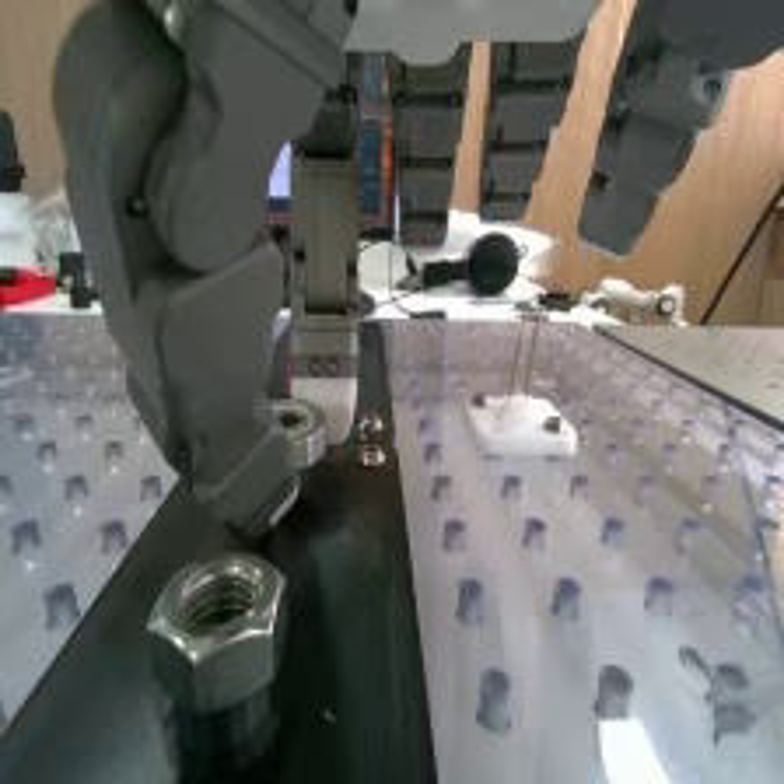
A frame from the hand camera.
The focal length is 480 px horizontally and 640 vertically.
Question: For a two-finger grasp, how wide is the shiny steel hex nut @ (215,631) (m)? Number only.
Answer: 0.019

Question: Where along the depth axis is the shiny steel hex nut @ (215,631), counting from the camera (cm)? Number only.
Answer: 6.7

